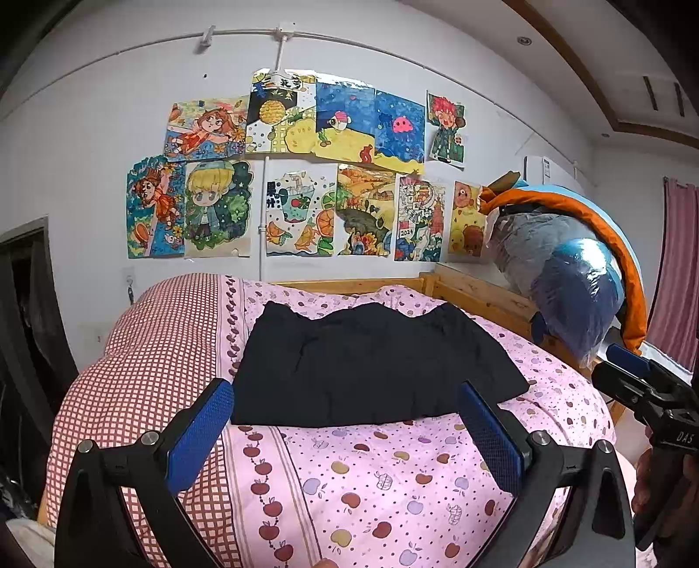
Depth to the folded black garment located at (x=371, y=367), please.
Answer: 38.7 cm
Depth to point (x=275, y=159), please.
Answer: 83.5 cm
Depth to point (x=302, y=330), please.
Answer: 45.0 cm
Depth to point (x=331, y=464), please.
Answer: 23.8 cm
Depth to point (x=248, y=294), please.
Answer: 64.7 cm
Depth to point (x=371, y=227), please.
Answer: 105.3 cm
